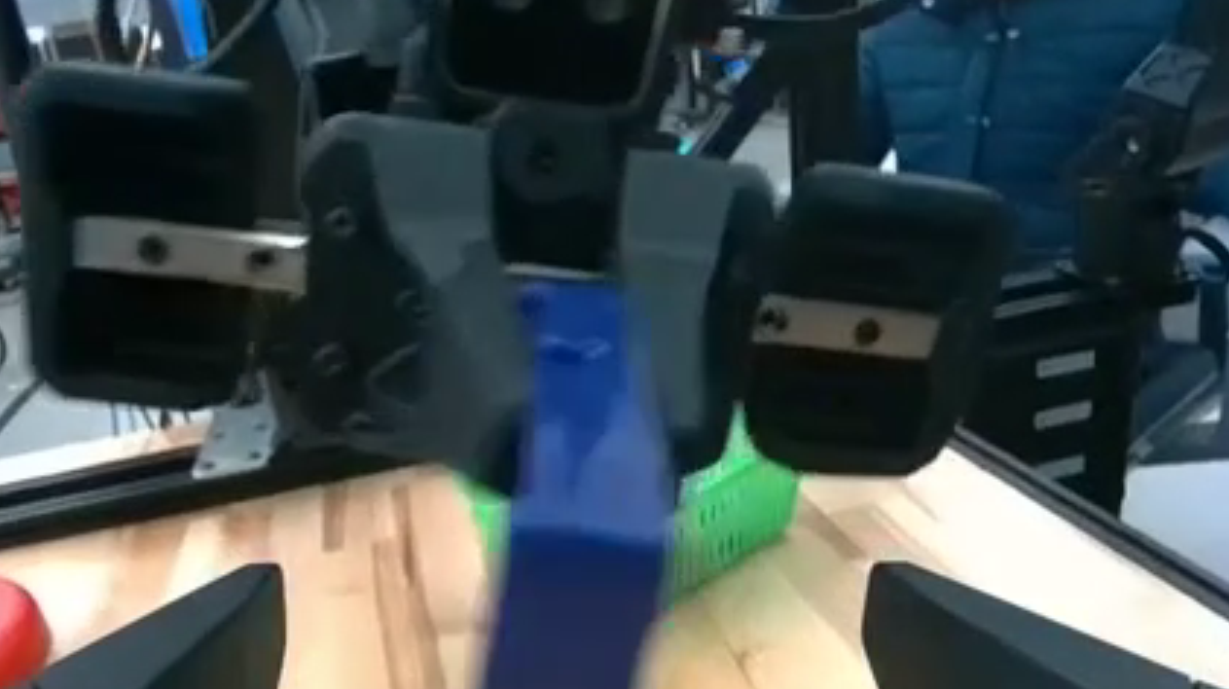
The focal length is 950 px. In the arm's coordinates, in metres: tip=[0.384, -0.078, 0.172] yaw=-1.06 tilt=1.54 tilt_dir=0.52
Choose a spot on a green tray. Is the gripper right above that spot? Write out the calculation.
Green tray: pixel (742, 491)
Spot straight below the gripper: (583, 596)
Error right in the image ≈ 0.082 m
Error up in the image ≈ 0.308 m
Image right, in the arm's axes = (cos(yaw), sin(yaw)) = (cos(-1.06), sin(-1.06)) = (0.489, -0.872)
Image up, in the arm's axes = (-sin(yaw), cos(yaw)) = (0.872, 0.489)
Move = error right × image right + error up × image up = 0.082 × (0.489, -0.872) + 0.308 × (0.872, 0.489) = (0.309, 0.079) m
Goal = tip + move = (0.384, -0.078) + (0.309, 0.079) = (0.693, 0.001) m
Distance to move = √(0.309² + 0.079²) = 0.319 m
Lined up (within 0.02 m)? 0.319 ≥ 0.02, so no
